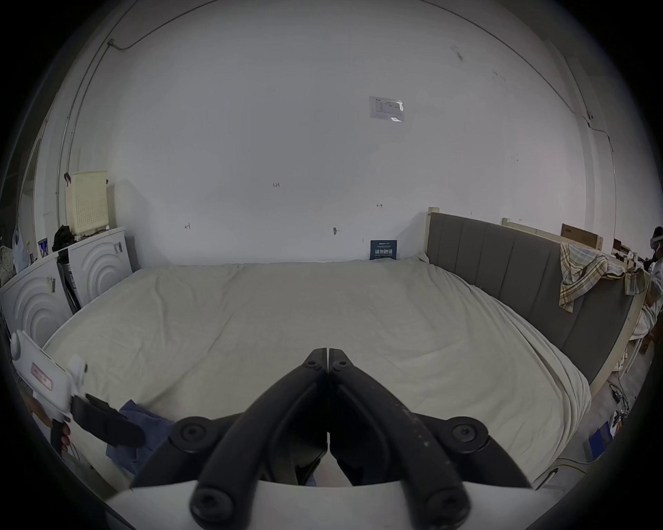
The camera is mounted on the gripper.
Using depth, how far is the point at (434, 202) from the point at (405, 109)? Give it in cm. 65.1cm
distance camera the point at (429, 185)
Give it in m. 1.099m
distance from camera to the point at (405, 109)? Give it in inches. 36.5in
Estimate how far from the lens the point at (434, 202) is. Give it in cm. 113.7cm
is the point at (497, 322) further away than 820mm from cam no
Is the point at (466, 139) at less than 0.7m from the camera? no
